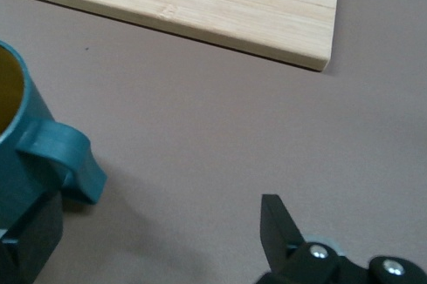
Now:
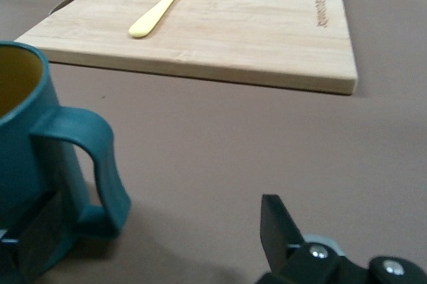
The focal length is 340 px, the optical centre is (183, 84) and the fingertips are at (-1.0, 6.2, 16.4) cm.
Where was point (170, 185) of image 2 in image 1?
[145, 152]
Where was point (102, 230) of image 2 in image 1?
[82, 197]
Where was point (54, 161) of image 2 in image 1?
[39, 163]
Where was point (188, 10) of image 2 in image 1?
out of view
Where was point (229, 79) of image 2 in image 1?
[210, 41]
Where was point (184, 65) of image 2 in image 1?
[168, 23]
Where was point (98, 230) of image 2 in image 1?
[79, 196]
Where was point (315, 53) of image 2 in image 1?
[297, 23]
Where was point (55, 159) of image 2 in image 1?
[40, 162]
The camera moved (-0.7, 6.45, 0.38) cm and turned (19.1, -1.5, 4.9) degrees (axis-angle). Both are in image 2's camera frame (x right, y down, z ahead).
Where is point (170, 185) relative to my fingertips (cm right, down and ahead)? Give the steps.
In image 1: (145, 152)
Lens distortion: small
With the camera's turn undone = (145, 152) rotated by (-19.1, 1.5, -4.9) degrees = (162, 286)
Disparity in y = 286 - 185 = 101 px
Pixels from centre = 286 - 84 = 202 px
Depth = (focal length × move down - pixels from centre × move ahead) / disparity = (340 × 6.45 - 202 × 0.38) / 101 = (2193 - 76.76) / 101 = 2116.24 / 101 = 21.0 cm
Right of the camera = (x - centre x) × depth / focal length = (170 - 183) × 21.0 / 340 = -0.8 cm
Down from the camera = (y - centre y) × depth / focal length = (185 - 84) × 21.0 / 340 = 6.2 cm
Offset = (right, down, depth) - fingertips = (-0.8, 6.2, 21.0) - (-1.0, 6.2, 16.4) = (0.2, 0.0, 4.6) cm
Between the fingers? no
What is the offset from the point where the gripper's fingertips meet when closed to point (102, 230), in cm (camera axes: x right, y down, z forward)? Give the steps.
In image 1: (82, 197)
Lens distortion: small
With the camera's turn undone = (82, 197) rotated by (-19.1, 1.5, -4.9) degrees = (90, 353)
Disparity in y = 353 - 230 = 123 px
Pixels from centre = 353 - 84 = 269 px
Depth = (focal length × move down - pixels from centre × move ahead) / disparity = (340 × 6.45 - 269 × 0.38) / 123 = (2193 - 102.22) / 123 = 2090.78 / 123 = 17.0 cm
Right of the camera = (x - centre x) × depth / focal length = (102 - 183) × 17.0 / 340 = -4.0 cm
Down from the camera = (y - centre y) × depth / focal length = (230 - 84) × 17.0 / 340 = 7.3 cm
Offset = (right, down, depth) - fingertips = (-4.0, 7.3, 17.0) - (-1.0, 6.2, 16.4) = (-3.0, 1.1, 0.6) cm
Between the fingers? maybe
